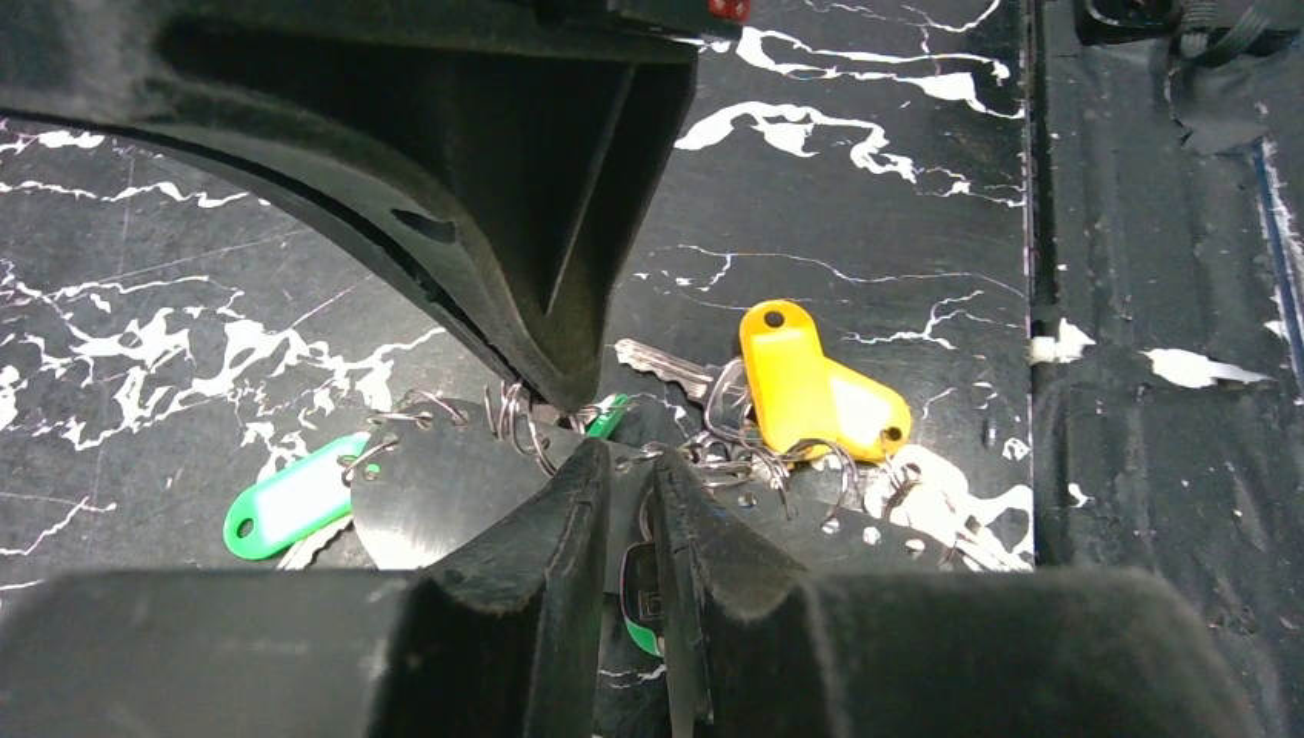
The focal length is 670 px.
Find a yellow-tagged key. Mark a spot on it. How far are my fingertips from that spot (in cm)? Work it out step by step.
Where the fingertips would meet: pixel (629, 454), depth ≈ 14.9 cm
Yellow-tagged key: pixel (817, 400), depth ≈ 17.8 cm
Ahead = object depth - fingertip depth = 17.8 - 14.9 = 2.9 cm
Right of the fingertips ≈ 5.0 cm
Down from the fingertips ≈ -1.1 cm
Straight-line distance = √(ahead² + right² + down²) = √(2.9² + 5.0² + (-1.1)²) = 5.9 cm
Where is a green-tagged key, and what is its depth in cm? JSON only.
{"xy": [296, 500], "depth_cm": 19.0}
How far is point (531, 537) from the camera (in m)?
0.089
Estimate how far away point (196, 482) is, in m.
0.197
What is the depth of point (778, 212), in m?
0.218
